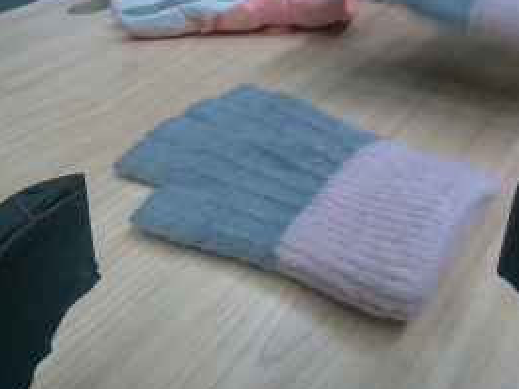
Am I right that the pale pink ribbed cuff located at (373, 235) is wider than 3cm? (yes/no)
yes
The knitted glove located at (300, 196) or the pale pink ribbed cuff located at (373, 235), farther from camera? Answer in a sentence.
The farther one is the knitted glove.
